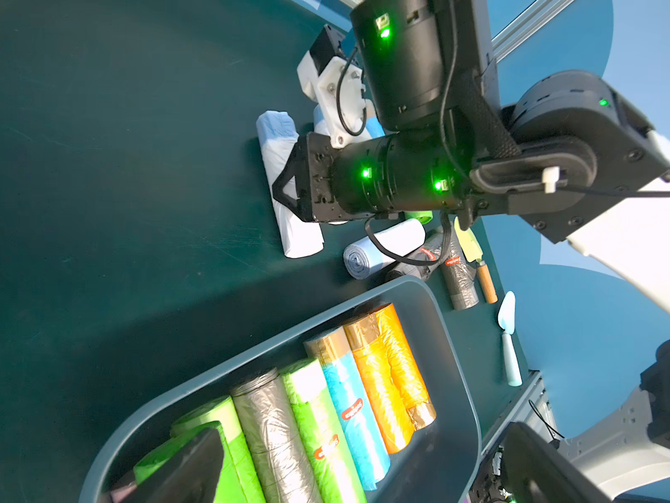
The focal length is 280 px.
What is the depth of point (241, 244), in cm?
29.1
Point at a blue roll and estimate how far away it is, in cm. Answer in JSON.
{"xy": [328, 348], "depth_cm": 27.8}
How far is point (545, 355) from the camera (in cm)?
70.1
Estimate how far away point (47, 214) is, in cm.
20.3
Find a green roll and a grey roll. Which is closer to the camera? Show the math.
Green roll: pixel (325, 447), depth ≈ 25.0 cm
Grey roll: pixel (267, 420), depth ≈ 22.4 cm
Compare the depths: 22.4 < 25.0
Answer: grey roll
